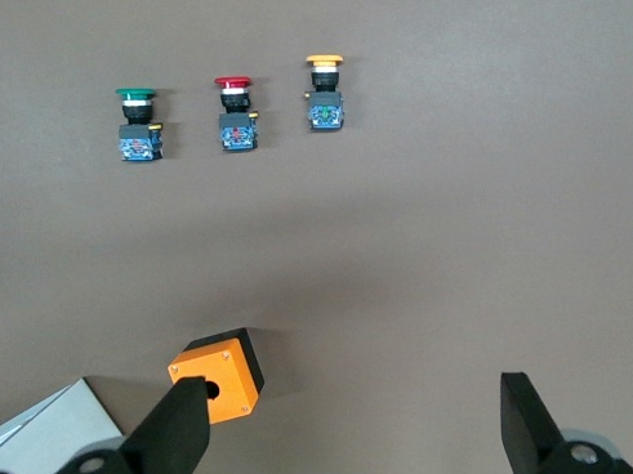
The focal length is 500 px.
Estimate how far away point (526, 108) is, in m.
0.554
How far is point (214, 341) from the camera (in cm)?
57.2
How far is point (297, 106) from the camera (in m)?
0.554
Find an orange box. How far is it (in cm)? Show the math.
Location: (222, 357)
Edge pixels: (203, 337), (230, 418)
Span in pixels = √((230 − 203)² + (418 − 337)²) = 85 px
Real span ≈ 9.7 cm
Depth = focal length × real span ÷ span in pixels = 500 × 9.7 ÷ 85 = 57.1 cm
